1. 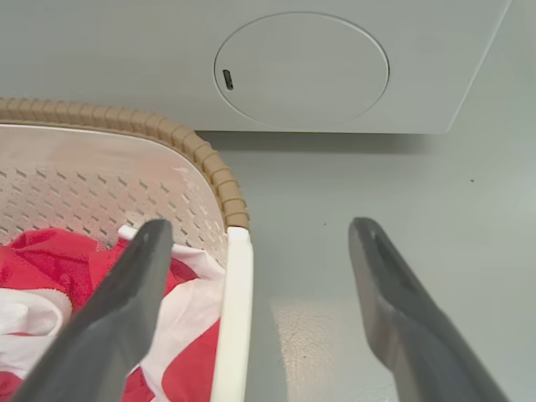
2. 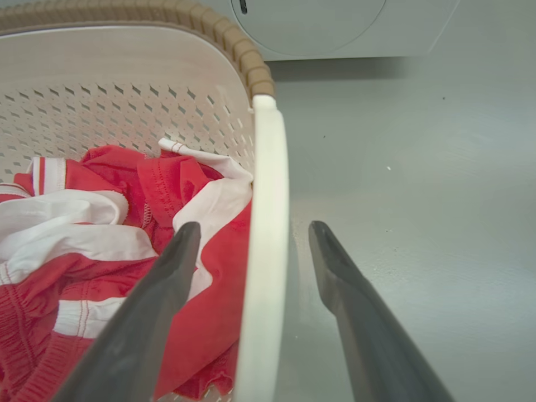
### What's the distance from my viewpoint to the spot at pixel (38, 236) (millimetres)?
154

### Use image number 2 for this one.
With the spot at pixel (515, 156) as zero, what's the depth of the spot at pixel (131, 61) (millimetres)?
-46

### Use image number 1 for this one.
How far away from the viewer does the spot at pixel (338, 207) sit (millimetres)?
332

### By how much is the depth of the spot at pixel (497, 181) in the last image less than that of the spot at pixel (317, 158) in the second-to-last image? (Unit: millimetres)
138

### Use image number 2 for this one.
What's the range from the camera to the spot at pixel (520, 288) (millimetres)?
190

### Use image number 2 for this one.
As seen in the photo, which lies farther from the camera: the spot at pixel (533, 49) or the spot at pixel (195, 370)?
spot at pixel (533, 49)

